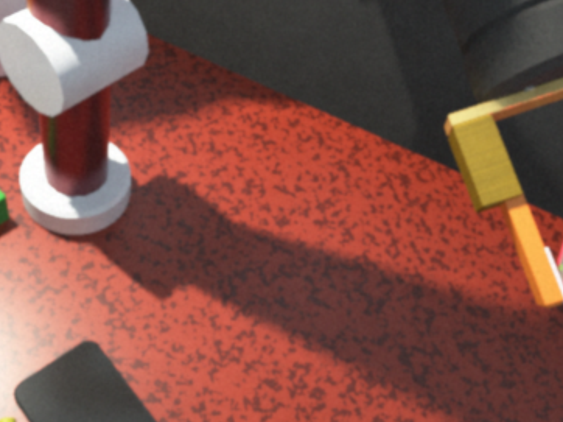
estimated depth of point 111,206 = 62.0 cm
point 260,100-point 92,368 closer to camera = point 92,368
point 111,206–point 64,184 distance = 4.7 cm
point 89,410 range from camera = 53.5 cm
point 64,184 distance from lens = 59.9 cm
